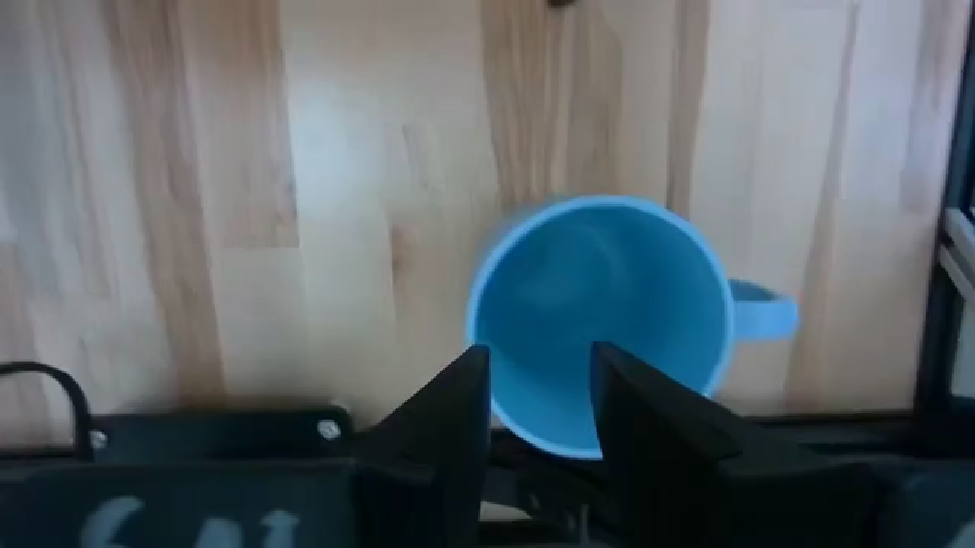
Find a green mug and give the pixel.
Not in the image.
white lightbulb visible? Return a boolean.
False
